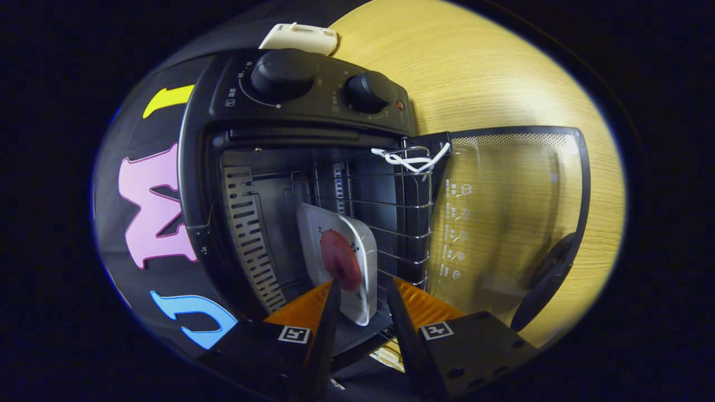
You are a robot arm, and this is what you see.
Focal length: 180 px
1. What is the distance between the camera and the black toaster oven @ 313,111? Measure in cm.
8.8
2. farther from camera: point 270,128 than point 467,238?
No.
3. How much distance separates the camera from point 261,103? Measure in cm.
6.9
